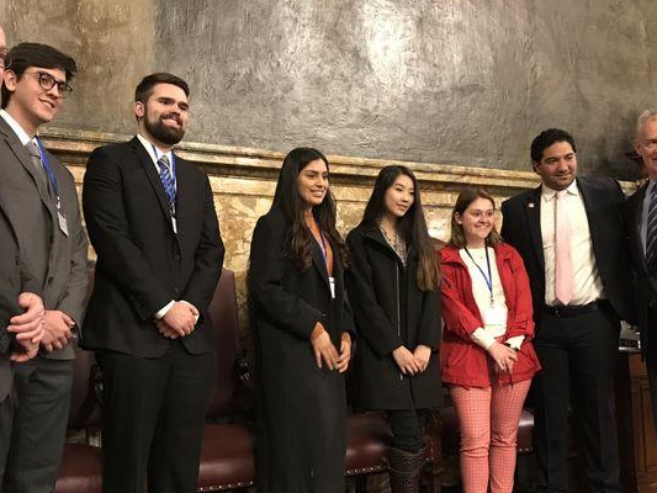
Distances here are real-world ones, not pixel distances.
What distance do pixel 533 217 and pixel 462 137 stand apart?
1.53 metres

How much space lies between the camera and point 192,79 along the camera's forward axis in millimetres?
4363

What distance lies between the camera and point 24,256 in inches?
93.7

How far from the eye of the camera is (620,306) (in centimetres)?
380

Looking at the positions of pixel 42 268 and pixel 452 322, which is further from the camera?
pixel 452 322

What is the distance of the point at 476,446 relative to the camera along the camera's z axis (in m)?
3.59

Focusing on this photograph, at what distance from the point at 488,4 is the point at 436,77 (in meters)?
0.75

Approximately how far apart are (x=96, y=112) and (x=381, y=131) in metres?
1.91

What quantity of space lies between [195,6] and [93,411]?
2.34 m

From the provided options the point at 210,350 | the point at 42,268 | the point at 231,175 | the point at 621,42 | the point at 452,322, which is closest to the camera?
the point at 42,268

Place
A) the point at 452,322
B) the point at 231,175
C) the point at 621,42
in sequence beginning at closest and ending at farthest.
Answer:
the point at 452,322 < the point at 231,175 < the point at 621,42

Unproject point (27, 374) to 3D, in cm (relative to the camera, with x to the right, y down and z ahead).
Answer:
(-96, 41, 239)

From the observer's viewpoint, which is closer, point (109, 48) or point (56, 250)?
point (56, 250)

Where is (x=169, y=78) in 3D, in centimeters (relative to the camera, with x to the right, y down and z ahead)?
(-63, -67, 301)

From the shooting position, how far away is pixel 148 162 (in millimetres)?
2944

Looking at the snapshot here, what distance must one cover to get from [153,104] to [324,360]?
1.25m

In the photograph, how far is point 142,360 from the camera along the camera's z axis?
8.98 feet

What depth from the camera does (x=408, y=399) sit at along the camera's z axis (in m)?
3.39

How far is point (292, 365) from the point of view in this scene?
3146 mm

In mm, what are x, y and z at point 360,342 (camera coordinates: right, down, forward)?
(147, 441, 3485)

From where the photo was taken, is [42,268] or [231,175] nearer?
[42,268]

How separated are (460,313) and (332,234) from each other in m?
0.77

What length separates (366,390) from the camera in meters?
3.41
